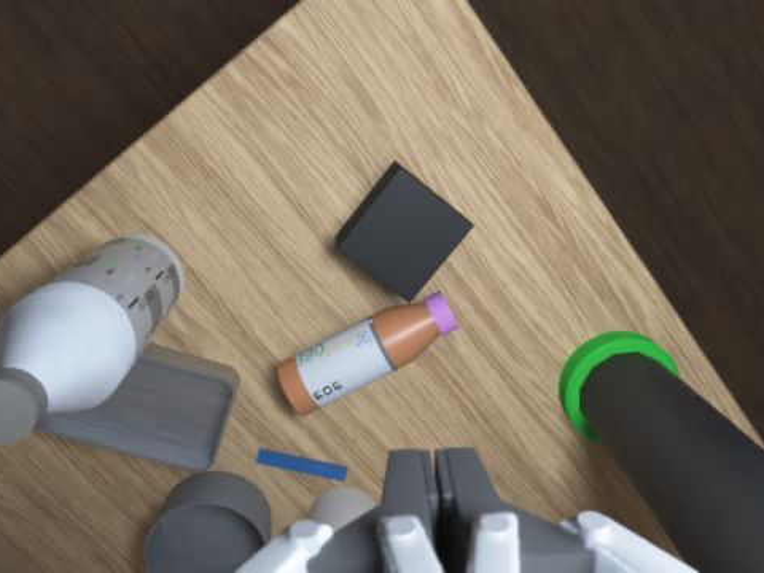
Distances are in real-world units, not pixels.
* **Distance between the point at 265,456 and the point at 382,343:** 14.4 centimetres
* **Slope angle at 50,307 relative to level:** 64°
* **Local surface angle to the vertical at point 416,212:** 90°
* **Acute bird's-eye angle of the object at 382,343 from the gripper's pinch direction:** 26°
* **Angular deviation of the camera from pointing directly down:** 17°
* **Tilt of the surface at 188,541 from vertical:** 90°
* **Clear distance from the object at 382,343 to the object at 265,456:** 5.2 centimetres
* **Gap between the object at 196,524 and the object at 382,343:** 8.3 centimetres
